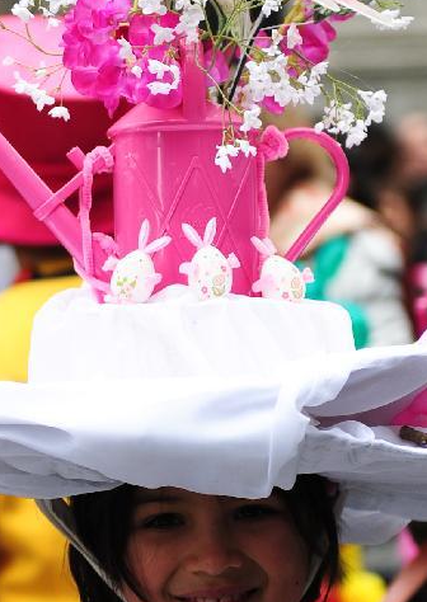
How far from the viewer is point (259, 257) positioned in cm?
377

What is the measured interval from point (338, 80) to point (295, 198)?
5002 mm

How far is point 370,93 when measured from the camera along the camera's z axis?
3706 mm

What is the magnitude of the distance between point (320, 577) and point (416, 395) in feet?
1.71

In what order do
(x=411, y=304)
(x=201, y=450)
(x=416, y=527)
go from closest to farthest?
(x=201, y=450) < (x=416, y=527) < (x=411, y=304)

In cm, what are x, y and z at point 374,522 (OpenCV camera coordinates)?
(22, 30, 412)

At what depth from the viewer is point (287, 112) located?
25.3ft

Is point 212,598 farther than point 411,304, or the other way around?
point 411,304

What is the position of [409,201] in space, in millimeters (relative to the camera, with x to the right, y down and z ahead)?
(1004, -510, 15620)

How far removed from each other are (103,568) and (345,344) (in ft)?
1.53

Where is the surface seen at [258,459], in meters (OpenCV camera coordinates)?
(0.05, 0.17, 3.28)

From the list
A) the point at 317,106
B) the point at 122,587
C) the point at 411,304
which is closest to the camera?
the point at 122,587

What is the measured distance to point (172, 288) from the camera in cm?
364

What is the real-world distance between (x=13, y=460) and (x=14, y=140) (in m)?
1.91

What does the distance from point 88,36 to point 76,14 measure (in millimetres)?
31

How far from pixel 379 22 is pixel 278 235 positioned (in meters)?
4.80

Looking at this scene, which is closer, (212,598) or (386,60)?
(212,598)

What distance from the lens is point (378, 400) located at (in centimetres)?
338

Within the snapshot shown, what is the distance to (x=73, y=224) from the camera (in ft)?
12.7

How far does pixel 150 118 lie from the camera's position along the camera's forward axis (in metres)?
3.72

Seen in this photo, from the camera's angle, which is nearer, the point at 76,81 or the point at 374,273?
the point at 76,81

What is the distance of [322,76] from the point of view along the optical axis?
369 centimetres

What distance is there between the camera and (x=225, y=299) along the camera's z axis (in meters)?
3.59
